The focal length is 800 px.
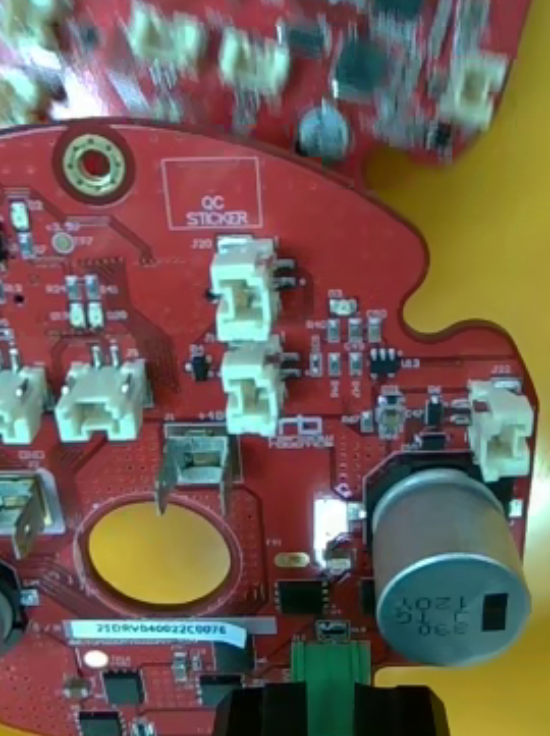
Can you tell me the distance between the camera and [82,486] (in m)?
0.103

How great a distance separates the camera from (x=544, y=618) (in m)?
0.159

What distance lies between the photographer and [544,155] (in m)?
0.118

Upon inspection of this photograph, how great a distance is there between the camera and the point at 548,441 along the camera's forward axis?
0.140 metres

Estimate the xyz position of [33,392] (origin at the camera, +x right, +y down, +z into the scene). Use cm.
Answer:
(-2.8, 0.3, 9.5)

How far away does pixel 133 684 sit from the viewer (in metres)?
0.118

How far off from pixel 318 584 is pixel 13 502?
0.134 ft

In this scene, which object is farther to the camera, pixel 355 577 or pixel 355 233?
pixel 355 577

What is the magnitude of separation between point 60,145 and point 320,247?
2.9 centimetres

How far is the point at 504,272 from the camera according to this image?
12.7cm

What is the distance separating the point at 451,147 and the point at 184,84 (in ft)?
0.120

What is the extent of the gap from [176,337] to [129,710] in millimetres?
61

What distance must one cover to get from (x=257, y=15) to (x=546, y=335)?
0.069 m

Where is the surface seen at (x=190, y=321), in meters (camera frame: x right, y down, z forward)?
(-0.009, -0.005, 0.092)

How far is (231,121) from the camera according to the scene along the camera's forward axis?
10.6cm

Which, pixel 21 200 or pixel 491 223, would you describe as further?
pixel 491 223

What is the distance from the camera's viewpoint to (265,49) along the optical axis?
10.2cm

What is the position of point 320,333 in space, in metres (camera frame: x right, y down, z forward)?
(0.005, -0.004, 0.092)

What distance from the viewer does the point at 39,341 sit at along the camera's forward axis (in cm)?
9.5

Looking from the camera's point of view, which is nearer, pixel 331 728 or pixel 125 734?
pixel 331 728
